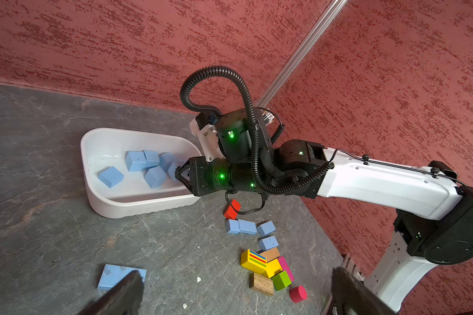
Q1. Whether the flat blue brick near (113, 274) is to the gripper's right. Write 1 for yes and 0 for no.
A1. 0

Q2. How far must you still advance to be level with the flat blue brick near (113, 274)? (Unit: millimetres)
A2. 125mm

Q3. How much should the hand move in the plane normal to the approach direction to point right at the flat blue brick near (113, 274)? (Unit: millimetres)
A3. left by 183mm, down by 171mm

